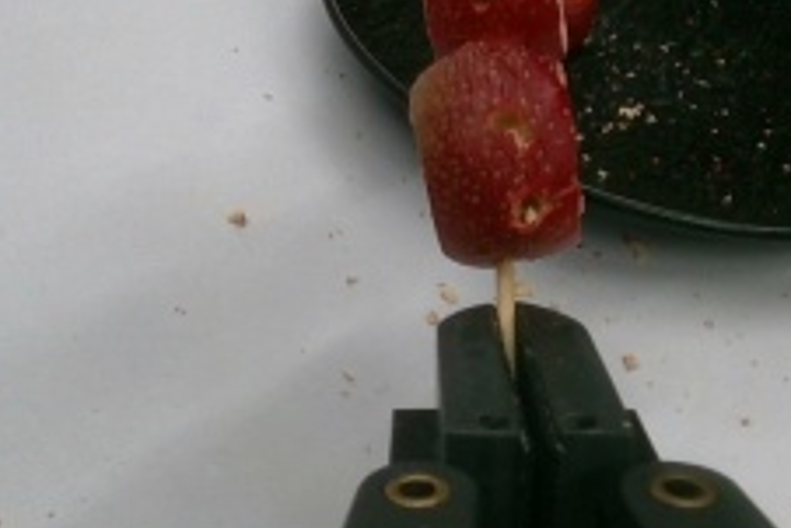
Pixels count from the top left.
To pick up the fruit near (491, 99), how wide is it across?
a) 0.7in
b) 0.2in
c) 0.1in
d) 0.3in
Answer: a)
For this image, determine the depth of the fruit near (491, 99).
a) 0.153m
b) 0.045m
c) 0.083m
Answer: c)
